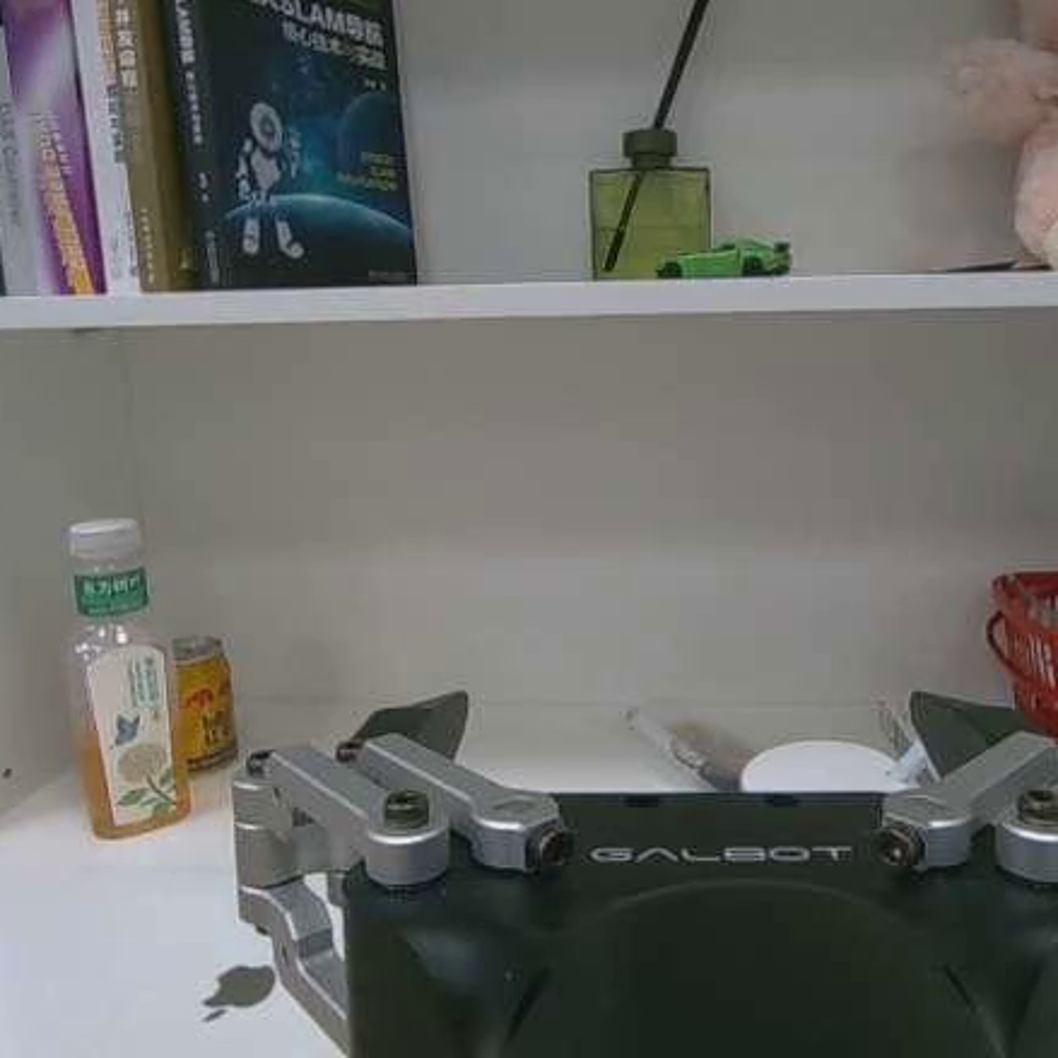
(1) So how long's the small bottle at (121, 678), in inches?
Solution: Maybe 8.1 inches.
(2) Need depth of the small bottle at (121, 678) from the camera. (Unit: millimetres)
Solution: The small bottle at (121, 678) sits about 596 millimetres away.
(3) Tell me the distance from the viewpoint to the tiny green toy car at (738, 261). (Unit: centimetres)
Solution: The camera is 53.4 centimetres from the tiny green toy car at (738, 261).
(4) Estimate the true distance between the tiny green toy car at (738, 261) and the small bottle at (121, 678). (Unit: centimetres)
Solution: They're about 46.0 centimetres apart.
